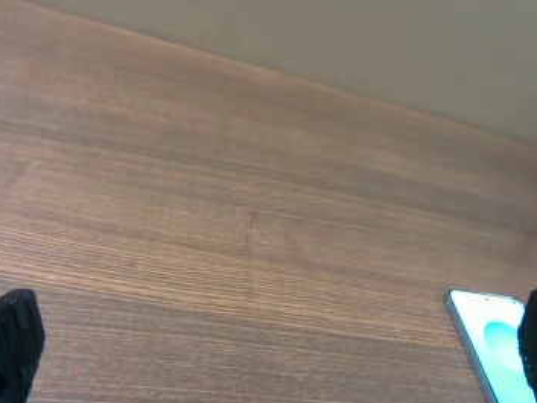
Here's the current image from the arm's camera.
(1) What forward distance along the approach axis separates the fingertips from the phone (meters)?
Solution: Roughly 0.202 m.
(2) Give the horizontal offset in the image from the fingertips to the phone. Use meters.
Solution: 0.150 m right.
